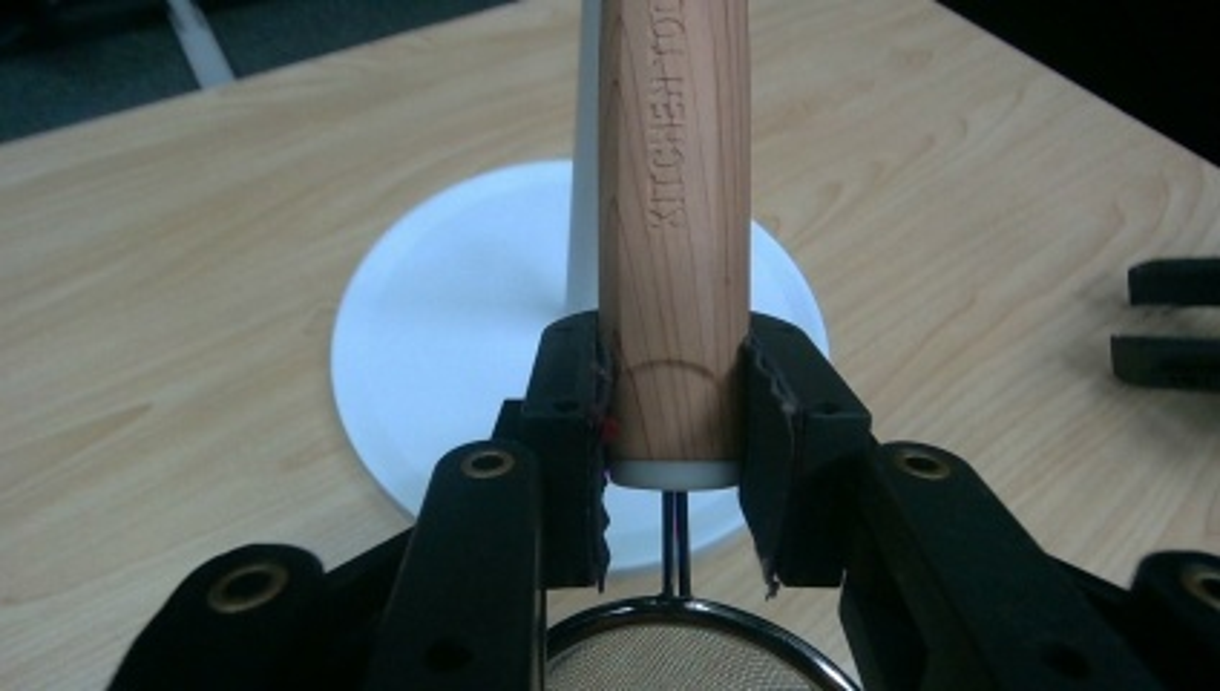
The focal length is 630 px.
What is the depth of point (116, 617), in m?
0.203
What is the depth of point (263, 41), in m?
1.318
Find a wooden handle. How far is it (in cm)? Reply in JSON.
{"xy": [674, 44], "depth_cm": 9.6}
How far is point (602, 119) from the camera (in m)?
0.103
